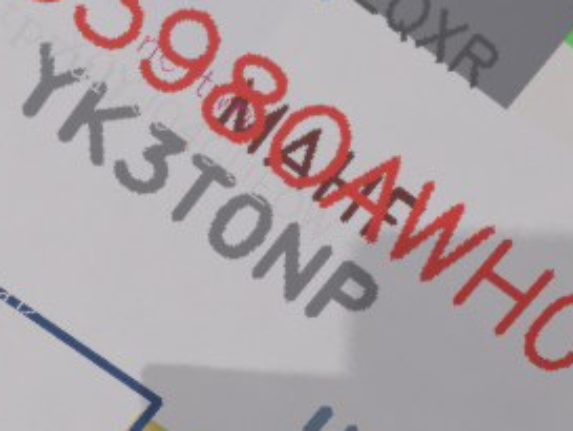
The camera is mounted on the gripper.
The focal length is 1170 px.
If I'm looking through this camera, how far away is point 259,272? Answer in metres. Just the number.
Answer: 0.126
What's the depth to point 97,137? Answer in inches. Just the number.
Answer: 4.8
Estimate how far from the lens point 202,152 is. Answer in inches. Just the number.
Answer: 4.8
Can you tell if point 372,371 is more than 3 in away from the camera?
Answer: yep
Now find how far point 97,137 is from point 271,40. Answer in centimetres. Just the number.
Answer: 2.1
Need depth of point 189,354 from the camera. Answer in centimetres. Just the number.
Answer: 12.9
